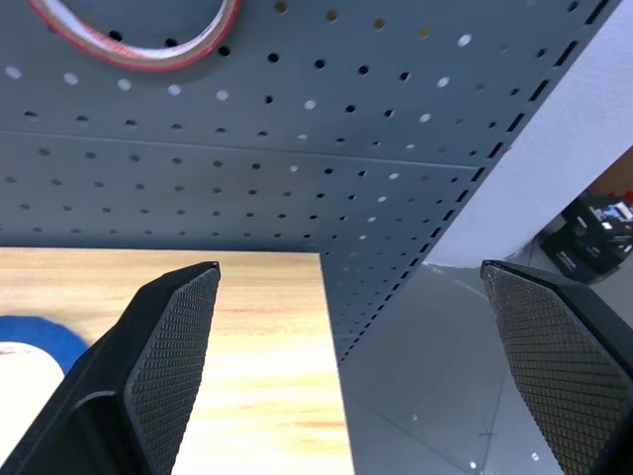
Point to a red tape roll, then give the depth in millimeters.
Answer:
[139,45], 185 millimeters

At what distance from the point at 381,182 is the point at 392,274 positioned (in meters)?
0.162

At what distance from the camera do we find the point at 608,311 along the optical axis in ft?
0.231

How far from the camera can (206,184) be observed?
273mm

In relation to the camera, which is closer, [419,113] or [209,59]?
[209,59]

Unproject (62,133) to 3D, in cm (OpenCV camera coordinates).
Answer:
(-14.6, -6.0, 22.6)

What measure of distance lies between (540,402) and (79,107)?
0.804 feet

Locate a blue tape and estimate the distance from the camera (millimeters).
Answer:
[35,342], 245 millimeters

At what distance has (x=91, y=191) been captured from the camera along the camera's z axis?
0.875 feet

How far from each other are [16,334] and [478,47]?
329mm

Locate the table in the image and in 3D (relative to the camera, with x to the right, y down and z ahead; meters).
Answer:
(266, 336), at (-0.032, 0.074, 0.281)

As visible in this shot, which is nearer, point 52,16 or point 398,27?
point 52,16

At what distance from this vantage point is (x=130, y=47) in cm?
18.3

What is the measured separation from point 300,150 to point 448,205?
15.2cm

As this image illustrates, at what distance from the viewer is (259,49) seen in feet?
0.644

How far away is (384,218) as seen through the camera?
33.9cm

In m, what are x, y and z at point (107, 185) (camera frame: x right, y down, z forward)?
(-0.139, -0.034, 0.264)

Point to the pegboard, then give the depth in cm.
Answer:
(296, 167), 27.3 cm

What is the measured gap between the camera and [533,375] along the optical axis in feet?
0.270

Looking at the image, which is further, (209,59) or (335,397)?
(335,397)

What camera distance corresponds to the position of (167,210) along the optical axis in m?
0.290
